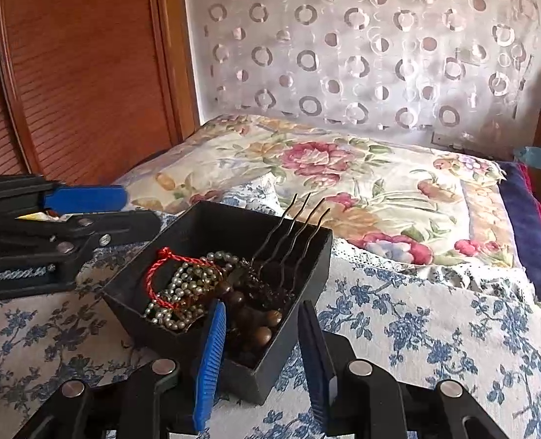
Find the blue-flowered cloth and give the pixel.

(436, 346)

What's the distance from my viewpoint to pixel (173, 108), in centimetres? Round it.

128

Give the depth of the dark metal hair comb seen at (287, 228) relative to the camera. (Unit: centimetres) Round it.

24

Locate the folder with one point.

Not visible

